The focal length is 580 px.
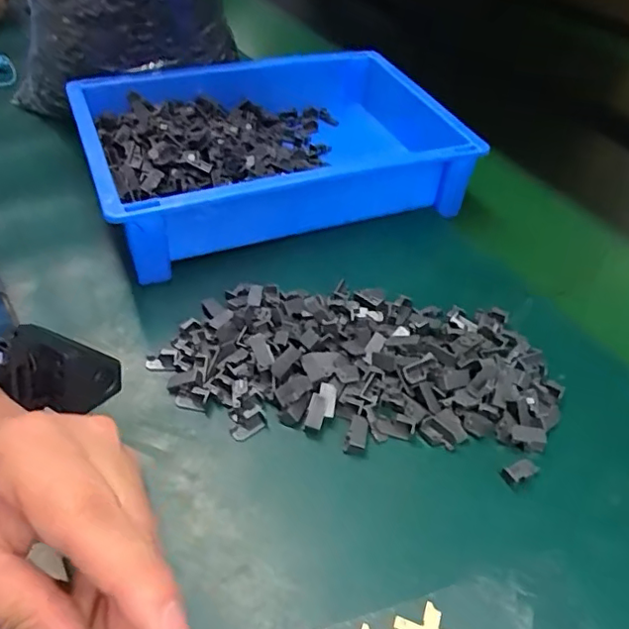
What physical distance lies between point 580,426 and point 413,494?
0.391 feet

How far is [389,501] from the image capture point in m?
0.326

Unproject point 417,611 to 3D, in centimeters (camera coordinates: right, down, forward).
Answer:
(5.0, 14.5, 28.4)

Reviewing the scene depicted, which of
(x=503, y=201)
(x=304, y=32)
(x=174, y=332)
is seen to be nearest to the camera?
(x=174, y=332)

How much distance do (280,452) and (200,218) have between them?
0.178 m

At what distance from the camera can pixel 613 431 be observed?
35.9 cm

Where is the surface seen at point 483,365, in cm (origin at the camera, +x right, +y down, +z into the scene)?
(10.8, 3.2, 36.8)

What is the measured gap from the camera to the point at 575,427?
0.361m

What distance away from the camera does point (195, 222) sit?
1.365 ft

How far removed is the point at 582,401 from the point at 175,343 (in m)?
0.270

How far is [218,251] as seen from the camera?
1.462 feet

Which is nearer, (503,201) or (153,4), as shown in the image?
(153,4)

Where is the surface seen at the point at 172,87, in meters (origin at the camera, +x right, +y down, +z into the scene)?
(-0.132, -0.211, 0.538)

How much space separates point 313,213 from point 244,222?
0.063 meters

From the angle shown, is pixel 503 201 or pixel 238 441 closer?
pixel 238 441

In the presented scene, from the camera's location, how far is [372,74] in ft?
1.941

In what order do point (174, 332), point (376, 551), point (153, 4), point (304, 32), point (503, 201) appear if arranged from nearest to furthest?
point (376, 551)
point (174, 332)
point (153, 4)
point (503, 201)
point (304, 32)

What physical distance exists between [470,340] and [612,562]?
149mm

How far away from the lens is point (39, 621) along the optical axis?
0.168m

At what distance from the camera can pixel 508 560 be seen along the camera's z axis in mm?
302

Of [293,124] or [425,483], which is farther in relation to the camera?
[293,124]

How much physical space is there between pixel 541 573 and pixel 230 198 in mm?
302

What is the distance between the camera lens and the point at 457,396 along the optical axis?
1.187 feet
